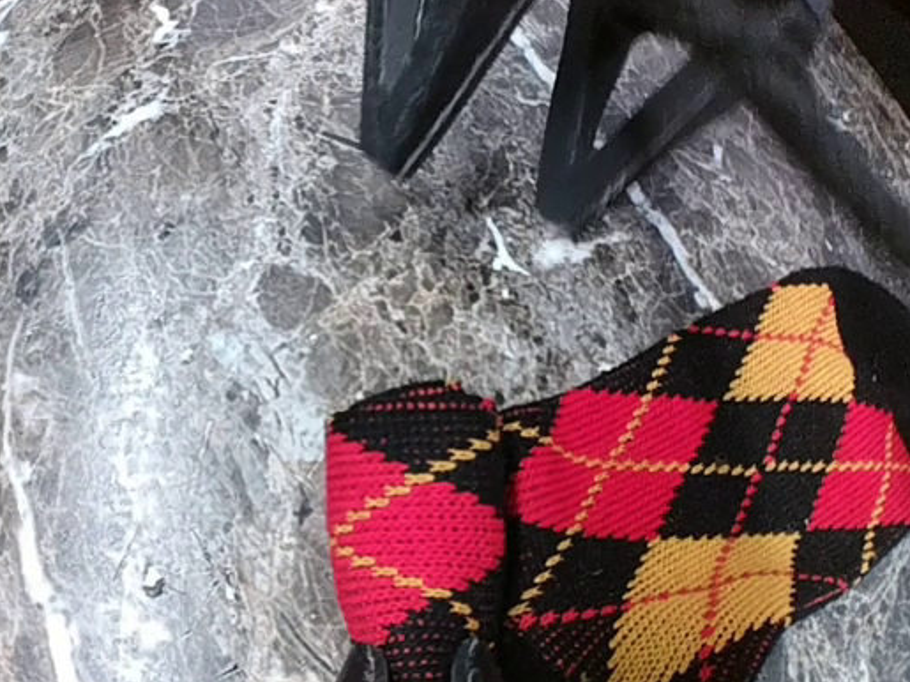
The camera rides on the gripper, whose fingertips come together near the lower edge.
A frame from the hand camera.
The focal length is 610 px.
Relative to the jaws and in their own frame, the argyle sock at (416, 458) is 0.1 centimeters left, 3.3 centimeters up and 1.7 centimeters forward.
